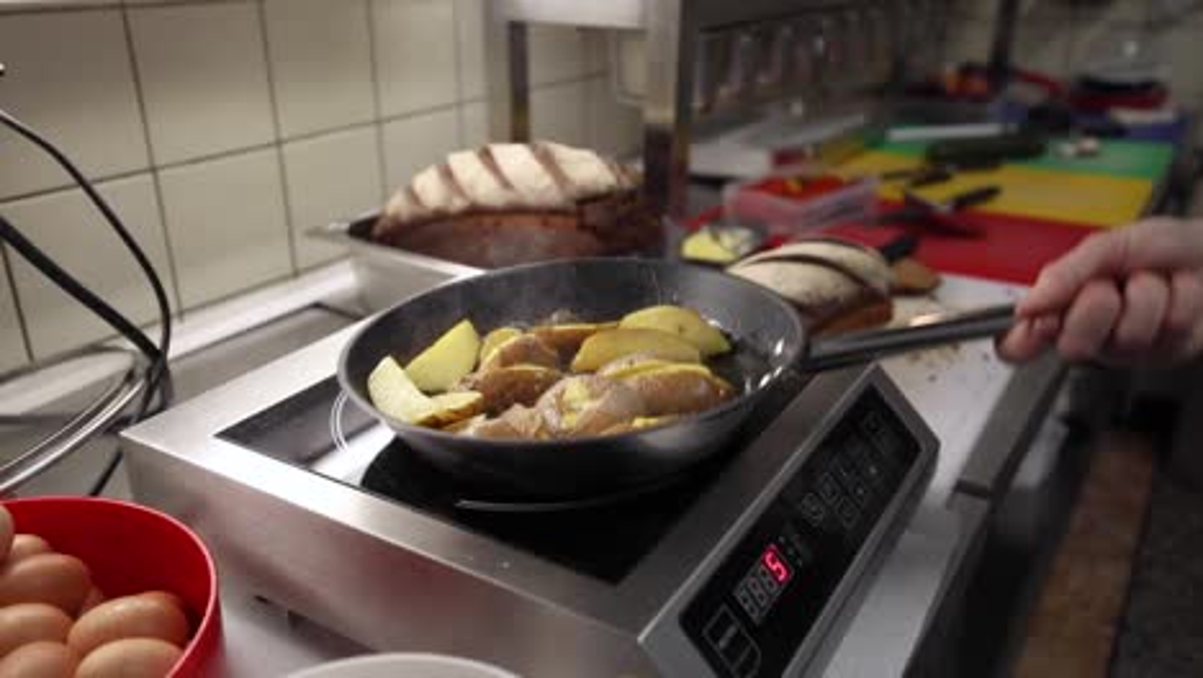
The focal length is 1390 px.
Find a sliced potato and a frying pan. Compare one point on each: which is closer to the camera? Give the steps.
Sliced potato: at (633, 345), depth ~ 85.8 cm
Frying pan: at (607, 301), depth ~ 95.4 cm
Comparison: 85.8 < 95.4
Closer: sliced potato
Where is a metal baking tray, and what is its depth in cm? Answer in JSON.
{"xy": [415, 268], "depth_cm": 113.8}
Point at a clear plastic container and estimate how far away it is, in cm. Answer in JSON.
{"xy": [798, 209], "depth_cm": 150.0}
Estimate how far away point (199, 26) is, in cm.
117.4
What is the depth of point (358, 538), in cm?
77.2
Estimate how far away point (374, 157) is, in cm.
139.0
